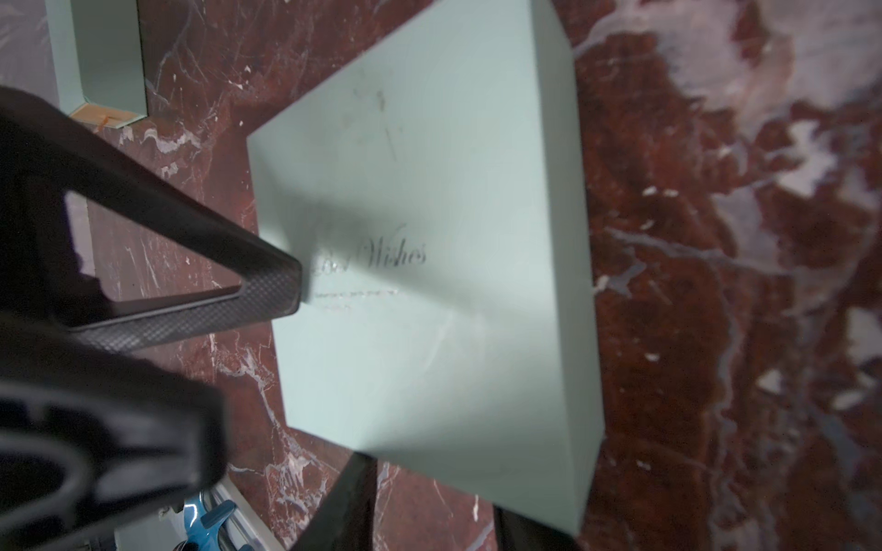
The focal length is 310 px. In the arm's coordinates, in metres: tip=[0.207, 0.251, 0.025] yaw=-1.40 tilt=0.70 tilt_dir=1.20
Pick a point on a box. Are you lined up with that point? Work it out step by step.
Box: pixel (418, 177)
Where the gripper would land if lowered vertically: (462, 426)
Offset right in the picture ≈ 0.008 m, ignoring height (the point only appears left of the landing spot because of the viewpoint)
Offset up in the picture ≈ 0.074 m
Picture right, in the arm's axes = (cos(yaw), sin(yaw)) = (cos(-1.40), sin(-1.40)) = (0.170, -0.985)
Picture up, in the arm's axes = (-sin(yaw), cos(yaw)) = (0.985, 0.170)
Move = offset right × picture right + offset up × picture up = 0.008 × (0.170, -0.985) + 0.074 × (0.985, 0.170) = (0.074, 0.005) m
Goal = tip + move = (0.207, 0.251) + (0.074, 0.005) = (0.281, 0.256) m
Distance to move = √(0.074² + 0.005²) = 0.074 m
Lined up (within 0.02 m)? 0.074 ≥ 0.02, so no
